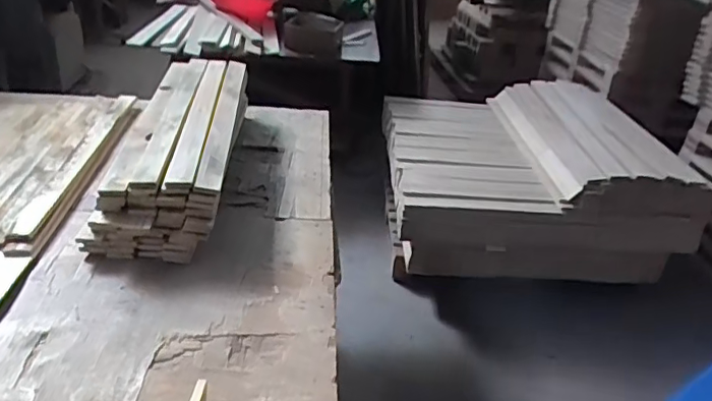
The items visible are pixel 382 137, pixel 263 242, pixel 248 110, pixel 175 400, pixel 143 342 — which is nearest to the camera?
pixel 175 400

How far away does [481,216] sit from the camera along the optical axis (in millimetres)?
2045

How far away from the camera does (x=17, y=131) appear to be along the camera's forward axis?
167.3cm

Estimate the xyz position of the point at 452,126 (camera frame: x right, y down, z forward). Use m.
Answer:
(0.476, -0.365, 2.871)

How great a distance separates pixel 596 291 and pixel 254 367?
5.678 feet

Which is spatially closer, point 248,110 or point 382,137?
point 248,110

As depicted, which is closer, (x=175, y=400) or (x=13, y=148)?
(x=175, y=400)

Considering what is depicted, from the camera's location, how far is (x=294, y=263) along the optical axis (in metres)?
1.301

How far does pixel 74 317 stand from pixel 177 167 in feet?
1.174

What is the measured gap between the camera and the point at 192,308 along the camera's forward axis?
3.784 ft

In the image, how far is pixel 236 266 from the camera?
125.0 cm

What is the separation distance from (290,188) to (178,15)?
132.1cm

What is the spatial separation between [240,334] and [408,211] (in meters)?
1.035

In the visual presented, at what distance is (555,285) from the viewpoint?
224.5cm

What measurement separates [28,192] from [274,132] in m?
0.695

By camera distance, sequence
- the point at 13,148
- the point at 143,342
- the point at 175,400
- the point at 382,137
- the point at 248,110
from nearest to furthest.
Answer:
the point at 175,400
the point at 143,342
the point at 13,148
the point at 248,110
the point at 382,137

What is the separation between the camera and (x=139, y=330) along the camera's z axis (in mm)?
1087

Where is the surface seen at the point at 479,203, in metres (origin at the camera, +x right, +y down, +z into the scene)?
(0.449, 0.009, 2.109)

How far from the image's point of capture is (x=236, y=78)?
167.6cm

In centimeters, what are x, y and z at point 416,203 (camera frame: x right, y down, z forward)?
(21.4, 0.9, 205.6)

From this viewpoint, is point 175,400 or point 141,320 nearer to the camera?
point 175,400

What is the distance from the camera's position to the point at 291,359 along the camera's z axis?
3.480 feet

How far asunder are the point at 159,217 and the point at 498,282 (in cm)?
138.6
